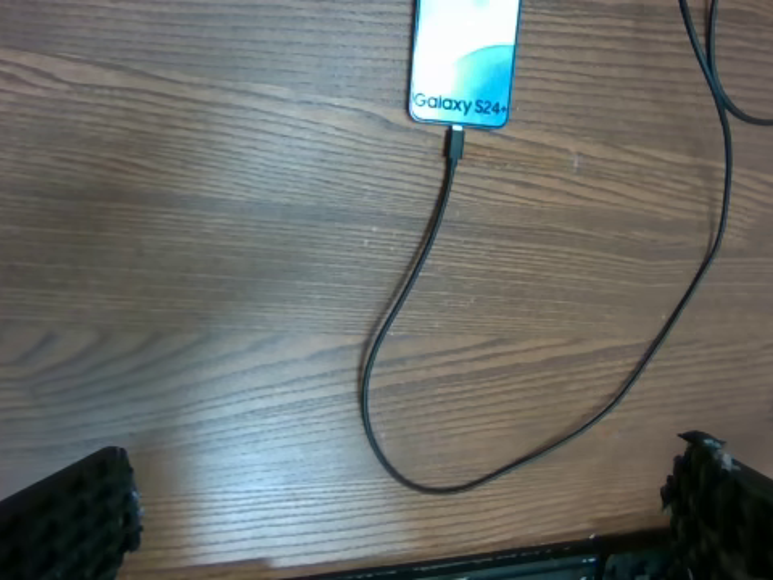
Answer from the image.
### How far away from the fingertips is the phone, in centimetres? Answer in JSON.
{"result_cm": 33.6}

